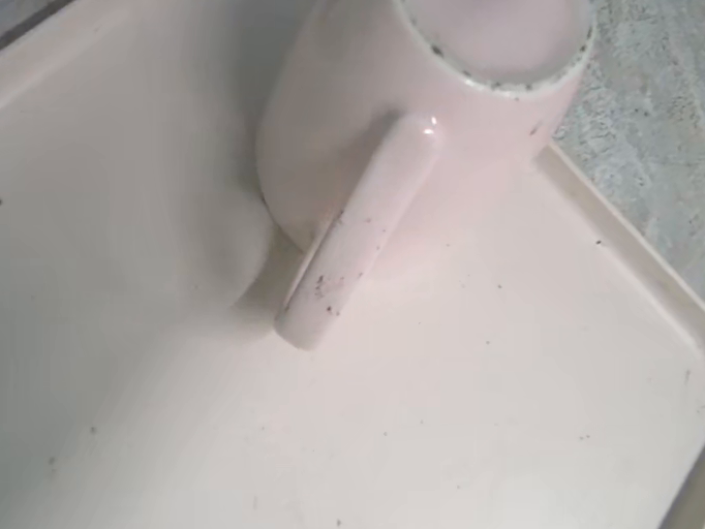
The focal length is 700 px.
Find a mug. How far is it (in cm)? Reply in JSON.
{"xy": [414, 81], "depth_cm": 14.9}
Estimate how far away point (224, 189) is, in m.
0.23
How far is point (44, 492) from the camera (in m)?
0.20
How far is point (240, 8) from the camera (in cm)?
25.4
